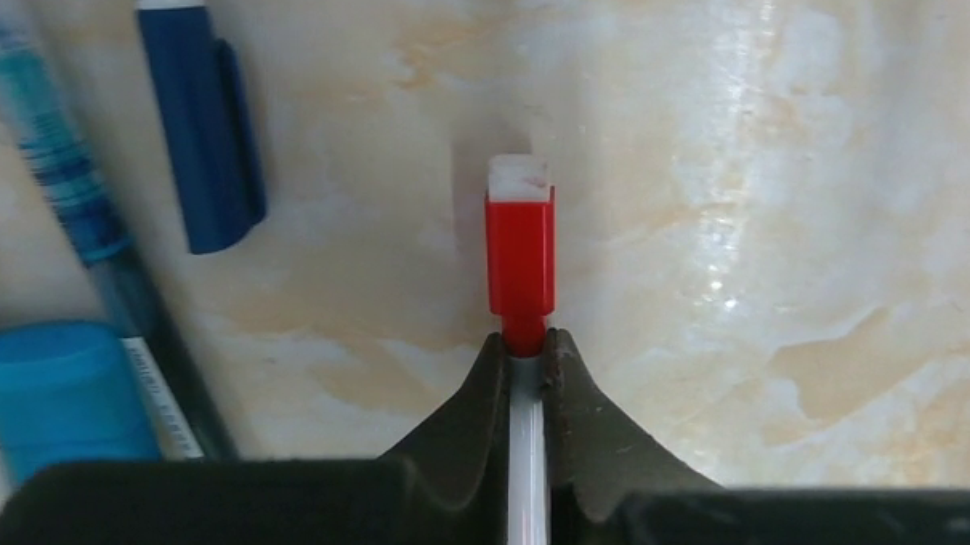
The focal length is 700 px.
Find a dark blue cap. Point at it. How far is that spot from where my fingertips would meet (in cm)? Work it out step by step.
Where the fingertips would meet: pixel (532, 348), depth ≈ 14.9 cm
Dark blue cap: pixel (209, 132), depth ≈ 11.7 cm
Ahead = object depth - fingertip depth = 11.7 - 14.9 = -3.2 cm
Right of the fingertips ≈ -5.5 cm
Down from the fingertips ≈ -4.1 cm
Distance = √(ahead² + right² + down²) = √((-3.2)² + (-5.5)² + (-4.1)²) = 7.6 cm
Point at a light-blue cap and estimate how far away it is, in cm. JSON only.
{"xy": [58, 395], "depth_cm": 12.5}
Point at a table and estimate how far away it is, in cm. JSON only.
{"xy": [837, 401], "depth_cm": 17.4}
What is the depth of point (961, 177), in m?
0.154
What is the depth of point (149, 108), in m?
0.122
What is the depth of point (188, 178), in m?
0.119
